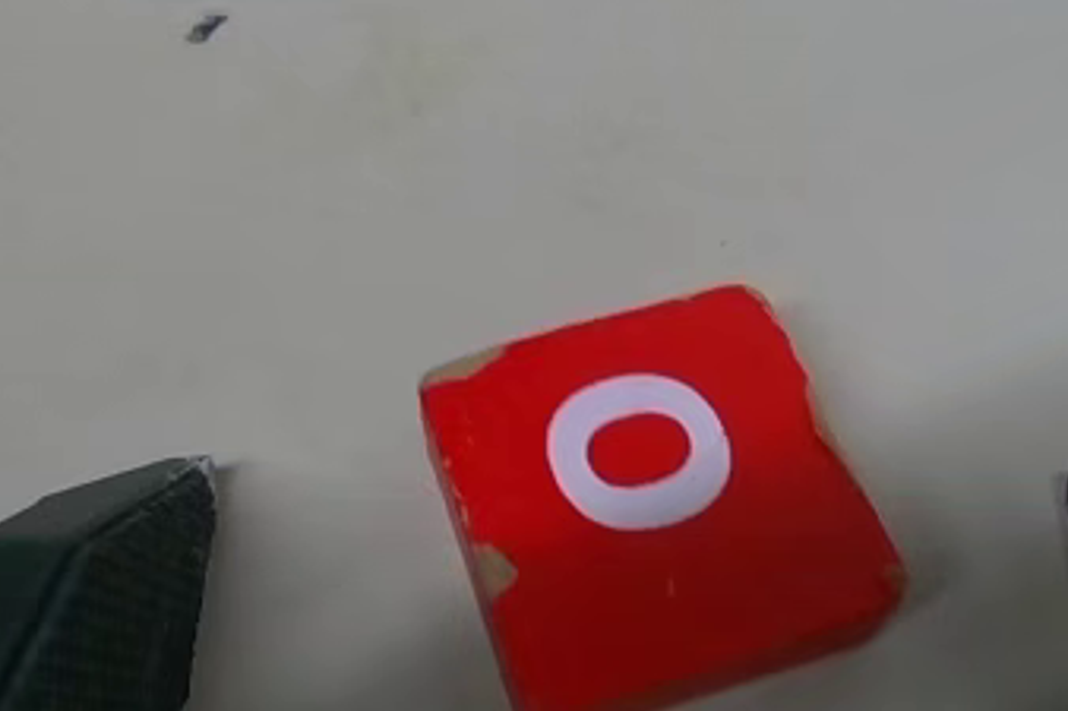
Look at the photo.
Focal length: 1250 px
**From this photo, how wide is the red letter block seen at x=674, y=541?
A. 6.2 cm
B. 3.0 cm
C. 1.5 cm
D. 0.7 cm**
B.

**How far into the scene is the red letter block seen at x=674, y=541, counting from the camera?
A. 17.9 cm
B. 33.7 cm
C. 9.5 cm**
C.

